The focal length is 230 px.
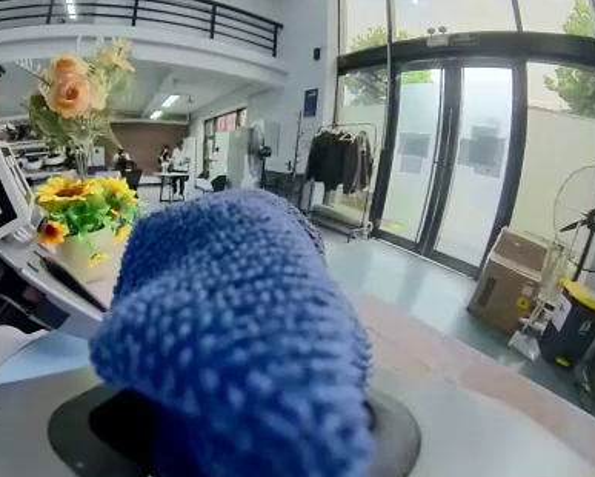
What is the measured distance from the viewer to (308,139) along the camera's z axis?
12.267ft

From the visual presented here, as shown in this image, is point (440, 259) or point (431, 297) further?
point (440, 259)

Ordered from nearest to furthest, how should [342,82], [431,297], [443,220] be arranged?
[431,297], [443,220], [342,82]

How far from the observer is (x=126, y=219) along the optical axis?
0.292 metres

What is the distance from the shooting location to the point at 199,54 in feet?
9.101

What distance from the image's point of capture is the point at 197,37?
8.459 ft

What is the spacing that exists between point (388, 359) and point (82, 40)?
418.5cm

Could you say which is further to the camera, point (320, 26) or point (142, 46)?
point (320, 26)

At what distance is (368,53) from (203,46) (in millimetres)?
2415

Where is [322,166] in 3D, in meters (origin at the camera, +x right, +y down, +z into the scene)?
(0.374, -1.019, 3.338)

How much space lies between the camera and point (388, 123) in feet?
9.834

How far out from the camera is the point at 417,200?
116.05 inches

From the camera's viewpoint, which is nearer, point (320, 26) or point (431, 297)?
point (431, 297)

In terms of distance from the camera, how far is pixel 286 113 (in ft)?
13.043

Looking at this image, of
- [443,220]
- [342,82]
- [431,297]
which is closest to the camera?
[431,297]

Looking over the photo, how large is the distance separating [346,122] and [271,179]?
5.283 ft

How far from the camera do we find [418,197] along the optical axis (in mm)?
2926

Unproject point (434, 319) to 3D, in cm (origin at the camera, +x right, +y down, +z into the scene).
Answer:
(113.3, 63.7, 181.2)

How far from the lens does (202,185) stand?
5.657m

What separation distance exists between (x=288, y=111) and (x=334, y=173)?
167.5 centimetres

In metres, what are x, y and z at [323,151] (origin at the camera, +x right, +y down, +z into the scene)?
(0.402, -1.228, 3.278)

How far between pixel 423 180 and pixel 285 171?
225.7cm

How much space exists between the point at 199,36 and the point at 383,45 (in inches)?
112.03
